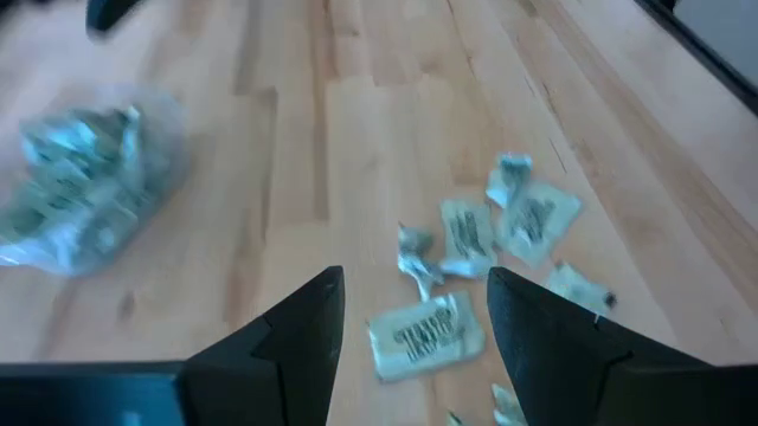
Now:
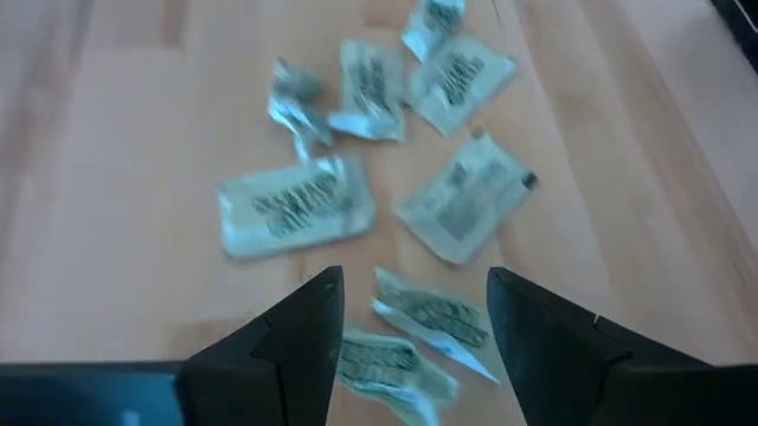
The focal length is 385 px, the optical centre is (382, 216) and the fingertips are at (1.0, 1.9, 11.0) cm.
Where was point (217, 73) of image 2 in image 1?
[355, 238]
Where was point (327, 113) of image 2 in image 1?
[438, 260]
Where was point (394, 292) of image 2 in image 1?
[509, 405]
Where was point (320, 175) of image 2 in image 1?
[439, 310]
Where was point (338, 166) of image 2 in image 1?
[450, 301]
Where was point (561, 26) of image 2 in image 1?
[617, 161]
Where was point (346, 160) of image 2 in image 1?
[456, 295]
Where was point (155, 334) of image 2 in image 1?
out of view
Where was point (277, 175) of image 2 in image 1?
[408, 312]
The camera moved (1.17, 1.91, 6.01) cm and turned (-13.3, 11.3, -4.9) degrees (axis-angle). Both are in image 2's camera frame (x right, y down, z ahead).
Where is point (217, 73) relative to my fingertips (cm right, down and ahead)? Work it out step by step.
In image 1: (355, 238)
Lens distortion: small
Without the rotation = (355, 238) rotated by (13.3, -11.3, 4.9) degrees = (277, 141)
Parallax in y = 141 − 73 = 68 px
Pixels from centre = 141 − 216 = -75 px
Depth = (focal length × move down − pixels from centre × move ahead) ÷ parallax = (385 × 1.91 − (-75) × 6.01) ÷ 68 = (735.35 − (-450.75)) ÷ 68 = 1186.1 ÷ 68 = 17.4 cm
Right of the camera = (x − centre x) × depth ÷ focal length = (217 − 382) × 17.4 ÷ 385 = -7.5 cm
Down from the camera = (y − centre y) × depth ÷ focal length = (73 − 216) × 17.4 ÷ 385 = -6.5 cm
From the fingertips = (right, down, depth) − fingertips = (-7.5, -6.5, 17.4) − (1.0, 1.9, 11.0) = (-8.5, -8.4, 6.4) cm
If I closed now, would that point be between the fingertips? no
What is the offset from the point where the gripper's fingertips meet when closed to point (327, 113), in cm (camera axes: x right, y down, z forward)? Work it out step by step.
In image 1: (438, 260)
Lens distortion: small
Without the rotation = (438, 260) rotated by (13.3, -11.3, 4.9) degrees = (361, 171)
Parallax in y = 171 − 113 = 58 px
Pixels from centre = 171 − 216 = -45 px
Depth = (focal length × move down − pixels from centre × move ahead) ÷ parallax = (385 × 1.91 − (-45) × 6.01) ÷ 58 = (735.35 − (-270.45)) ÷ 58 = 1005.8 ÷ 58 = 17.3 cm
Right of the camera = (x − centre x) × depth ÷ focal length = (327 − 382) × 17.3 ÷ 385 = -2.5 cm
Down from the camera = (y − centre y) × depth ÷ focal length = (113 − 216) × 17.3 ÷ 385 = -4.6 cm
From the fingertips = (right, down, depth) − fingertips = (-2.5, -4.6, 17.3) − (1.0, 1.9, 11.0) = (-3.5, -6.5, 6.3) cm
If I closed now, would that point be between the fingertips? no
